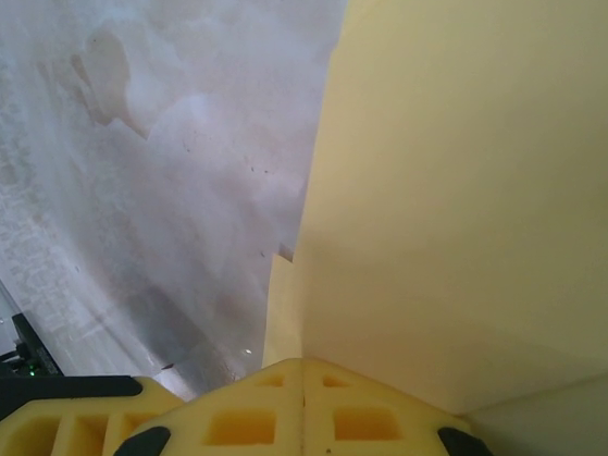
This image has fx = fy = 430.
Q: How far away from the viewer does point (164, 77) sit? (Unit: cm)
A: 9.5 cm from the camera.
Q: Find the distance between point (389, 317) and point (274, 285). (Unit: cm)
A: About 2.9 cm, straight-line.
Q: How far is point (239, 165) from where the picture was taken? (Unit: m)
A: Point (239, 165) sits about 0.085 m away.
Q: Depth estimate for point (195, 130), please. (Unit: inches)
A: The depth is 3.6 in.
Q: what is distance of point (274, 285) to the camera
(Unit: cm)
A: I'd estimate 9.1 cm.
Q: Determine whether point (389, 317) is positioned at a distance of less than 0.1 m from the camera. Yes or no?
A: Yes
